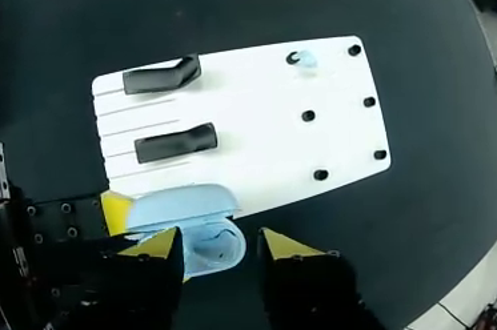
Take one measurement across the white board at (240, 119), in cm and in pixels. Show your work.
Physical size ≈ 15.9 cm
Endpoints: (229, 50), (256, 212)
Apparent size = √((256 - 229)² + (212 - 50)²) = 164 px
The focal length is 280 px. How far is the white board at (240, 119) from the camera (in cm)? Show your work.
Depth = focal length × physical size / apparent size = 280 × 15.9 / 164 = 27.1 cm
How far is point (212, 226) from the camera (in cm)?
11.7
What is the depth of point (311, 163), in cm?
26.9
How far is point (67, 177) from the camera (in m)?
0.245
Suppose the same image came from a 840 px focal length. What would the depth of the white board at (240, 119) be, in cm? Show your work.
Depth = focal length × physical size / apparent size = 840 × 15.9 / 164 = 81.4 cm
